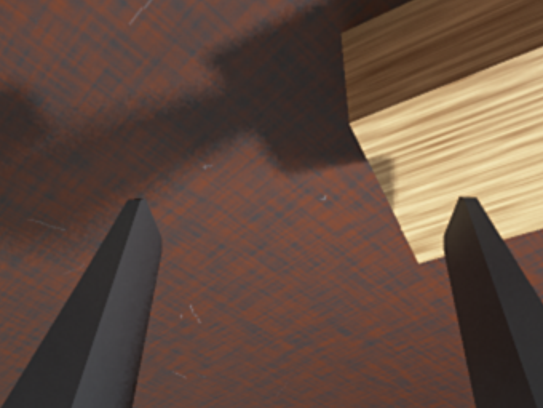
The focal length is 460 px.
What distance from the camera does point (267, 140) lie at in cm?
15.9

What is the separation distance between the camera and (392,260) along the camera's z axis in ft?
0.637

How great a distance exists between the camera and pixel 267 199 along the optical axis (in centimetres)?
17.7

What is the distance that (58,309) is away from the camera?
0.236 meters

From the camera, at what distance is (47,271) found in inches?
8.52

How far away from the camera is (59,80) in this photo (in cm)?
15.0

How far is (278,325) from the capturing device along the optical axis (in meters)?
0.232
